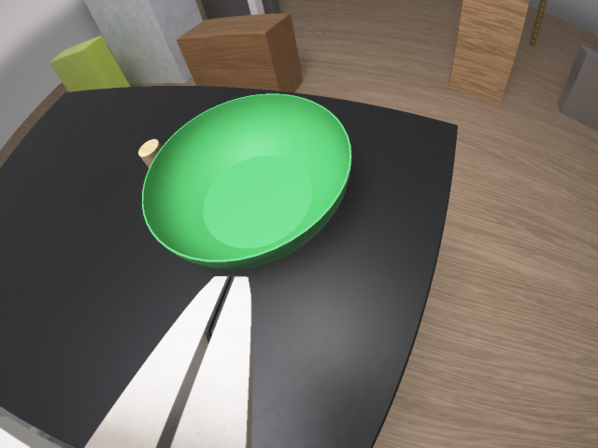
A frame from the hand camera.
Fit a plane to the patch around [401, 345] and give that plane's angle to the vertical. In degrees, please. 90
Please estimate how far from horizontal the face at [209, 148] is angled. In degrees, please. 50
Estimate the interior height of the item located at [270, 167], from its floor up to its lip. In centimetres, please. 5.4
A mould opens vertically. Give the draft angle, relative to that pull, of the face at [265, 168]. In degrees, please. 90
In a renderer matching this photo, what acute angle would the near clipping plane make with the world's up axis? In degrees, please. 58
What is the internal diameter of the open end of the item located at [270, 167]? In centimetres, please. 17.7
